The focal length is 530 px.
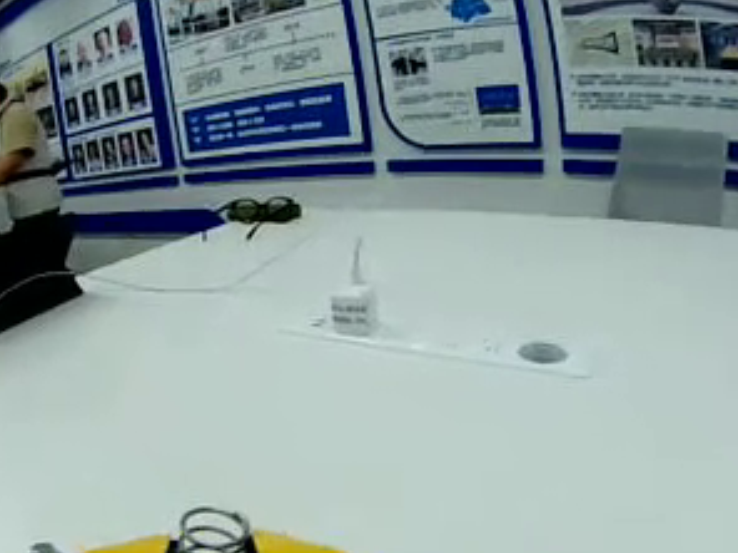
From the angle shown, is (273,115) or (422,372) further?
(273,115)

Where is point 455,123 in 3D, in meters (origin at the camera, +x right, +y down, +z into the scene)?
(0.383, -0.627, 2.123)

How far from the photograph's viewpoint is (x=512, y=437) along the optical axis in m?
0.31

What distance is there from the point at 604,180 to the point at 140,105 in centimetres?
255.8

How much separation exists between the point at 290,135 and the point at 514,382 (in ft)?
7.53

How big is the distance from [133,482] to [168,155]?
2.92 metres

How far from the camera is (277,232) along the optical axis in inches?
37.28

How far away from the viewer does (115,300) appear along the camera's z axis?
0.62 metres

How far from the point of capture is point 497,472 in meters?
0.28

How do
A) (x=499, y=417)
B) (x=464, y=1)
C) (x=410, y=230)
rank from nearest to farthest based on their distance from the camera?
(x=499, y=417), (x=410, y=230), (x=464, y=1)

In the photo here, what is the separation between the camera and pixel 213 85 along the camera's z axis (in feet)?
8.44

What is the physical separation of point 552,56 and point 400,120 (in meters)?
0.73

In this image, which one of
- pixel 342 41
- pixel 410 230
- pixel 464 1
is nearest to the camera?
pixel 410 230

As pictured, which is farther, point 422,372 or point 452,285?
point 452,285

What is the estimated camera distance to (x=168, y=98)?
2.73m

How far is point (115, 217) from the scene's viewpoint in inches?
129.15

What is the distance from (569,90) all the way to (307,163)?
128.4cm

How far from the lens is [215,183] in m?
2.80

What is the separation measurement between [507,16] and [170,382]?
1985mm

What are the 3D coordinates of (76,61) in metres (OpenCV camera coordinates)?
(-1.893, -1.517, 2.944)

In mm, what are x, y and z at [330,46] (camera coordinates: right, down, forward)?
(-126, -1042, 2230)

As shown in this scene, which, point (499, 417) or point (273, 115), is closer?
point (499, 417)

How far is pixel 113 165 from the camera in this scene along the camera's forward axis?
3.12 m
